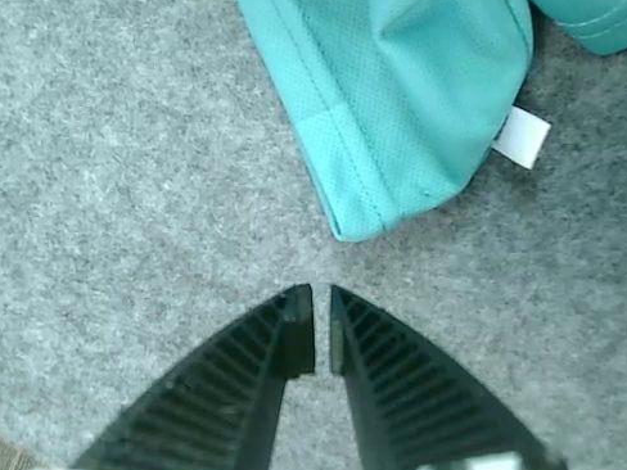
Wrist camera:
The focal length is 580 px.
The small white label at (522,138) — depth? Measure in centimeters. 16 cm
